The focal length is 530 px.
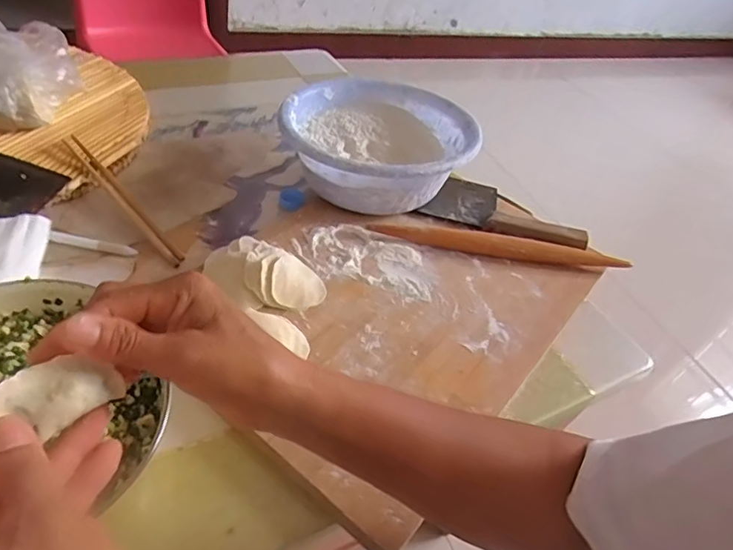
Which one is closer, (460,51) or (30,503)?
(30,503)

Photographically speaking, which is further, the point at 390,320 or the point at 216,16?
the point at 216,16

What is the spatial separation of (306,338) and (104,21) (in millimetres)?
1257

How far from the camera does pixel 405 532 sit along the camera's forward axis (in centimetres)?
38.7

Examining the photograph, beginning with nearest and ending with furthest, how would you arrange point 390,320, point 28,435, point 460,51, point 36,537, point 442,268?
point 36,537 < point 28,435 < point 390,320 < point 442,268 < point 460,51

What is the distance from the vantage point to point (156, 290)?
0.835 ft

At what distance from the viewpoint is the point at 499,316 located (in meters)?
0.568

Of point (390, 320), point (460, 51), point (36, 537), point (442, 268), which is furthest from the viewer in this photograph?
point (460, 51)

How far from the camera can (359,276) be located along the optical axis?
1.844ft

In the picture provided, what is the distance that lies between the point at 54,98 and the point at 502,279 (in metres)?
0.587

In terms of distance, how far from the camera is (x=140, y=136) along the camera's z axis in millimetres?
685

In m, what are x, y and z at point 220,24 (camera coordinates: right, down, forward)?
(-0.487, -0.836, 1.737)

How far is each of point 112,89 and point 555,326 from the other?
66.3cm

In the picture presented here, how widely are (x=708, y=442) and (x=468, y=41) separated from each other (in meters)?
1.533

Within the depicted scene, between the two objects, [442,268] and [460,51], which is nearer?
[442,268]

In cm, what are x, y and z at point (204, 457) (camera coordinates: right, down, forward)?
(-12.0, 13.5, 38.3)

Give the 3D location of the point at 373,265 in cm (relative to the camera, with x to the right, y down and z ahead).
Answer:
(0.7, -1.0, 57.6)

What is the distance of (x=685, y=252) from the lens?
26.86 inches

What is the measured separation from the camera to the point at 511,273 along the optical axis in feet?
1.989

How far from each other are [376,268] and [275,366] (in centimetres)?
31.7

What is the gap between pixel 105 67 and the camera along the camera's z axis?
30.46 inches

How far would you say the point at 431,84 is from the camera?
1918 mm

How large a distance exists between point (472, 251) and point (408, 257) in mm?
80
